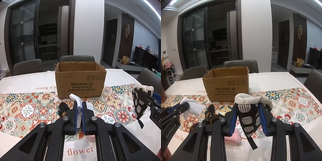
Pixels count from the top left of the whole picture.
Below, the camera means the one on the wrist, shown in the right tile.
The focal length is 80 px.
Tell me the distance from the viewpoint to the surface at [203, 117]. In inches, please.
12.3 inches from the camera.
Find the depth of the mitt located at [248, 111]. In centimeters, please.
The camera is 10.0 centimeters from the mitt located at [248, 111].
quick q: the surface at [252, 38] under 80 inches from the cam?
yes
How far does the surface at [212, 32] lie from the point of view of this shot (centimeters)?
Close to 294.0 centimeters.
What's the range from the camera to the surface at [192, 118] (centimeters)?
About 30.8 centimeters from the camera.
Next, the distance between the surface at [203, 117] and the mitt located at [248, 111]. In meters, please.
approx 0.325 meters
